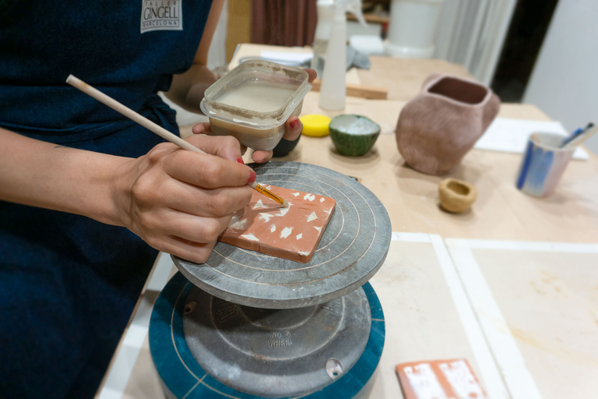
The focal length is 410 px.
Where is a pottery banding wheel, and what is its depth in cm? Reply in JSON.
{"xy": [328, 261], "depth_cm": 36.3}
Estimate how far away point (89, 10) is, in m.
0.384
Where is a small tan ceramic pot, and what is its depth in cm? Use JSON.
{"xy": [444, 122], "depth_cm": 63.9}
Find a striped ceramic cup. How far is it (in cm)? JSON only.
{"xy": [543, 164], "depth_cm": 67.0}
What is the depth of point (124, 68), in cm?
44.5
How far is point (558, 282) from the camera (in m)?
0.544
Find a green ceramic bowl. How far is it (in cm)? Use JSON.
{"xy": [353, 134], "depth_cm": 63.0}
